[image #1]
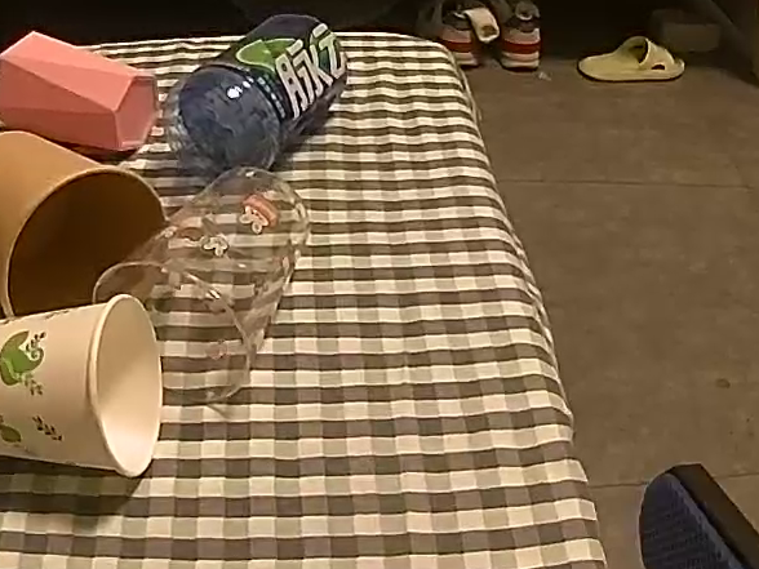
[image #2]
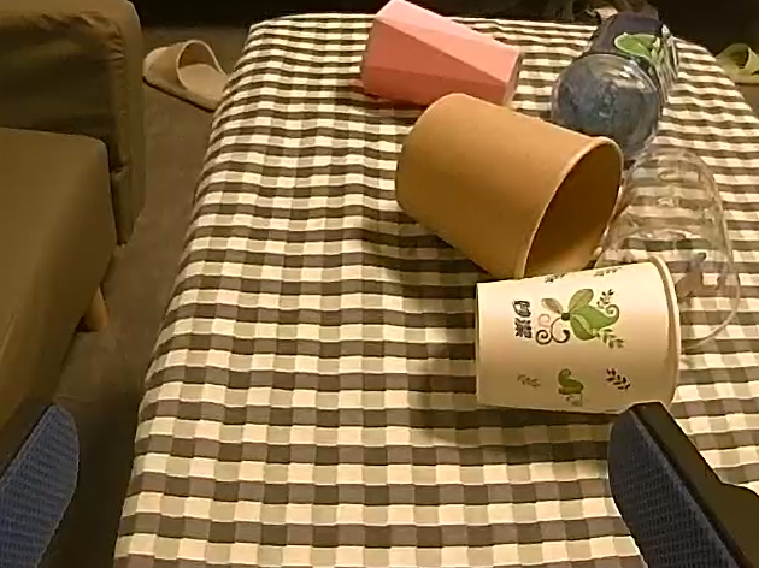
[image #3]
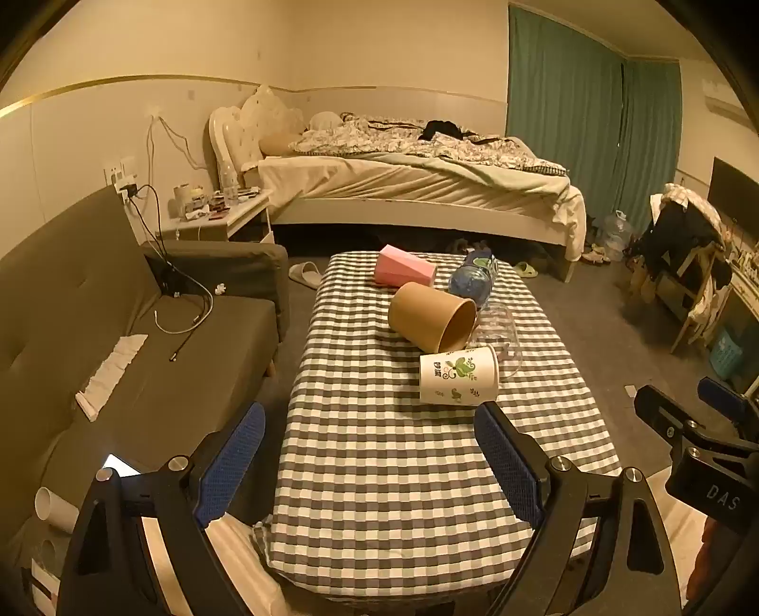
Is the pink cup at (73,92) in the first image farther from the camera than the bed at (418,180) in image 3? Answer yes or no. no
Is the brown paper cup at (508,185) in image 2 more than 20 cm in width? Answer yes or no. no
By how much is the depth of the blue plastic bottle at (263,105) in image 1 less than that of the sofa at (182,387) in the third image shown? 13.4 cm
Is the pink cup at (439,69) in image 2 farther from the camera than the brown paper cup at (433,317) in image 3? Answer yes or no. yes
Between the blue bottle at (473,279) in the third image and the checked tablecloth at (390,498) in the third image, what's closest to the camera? the checked tablecloth
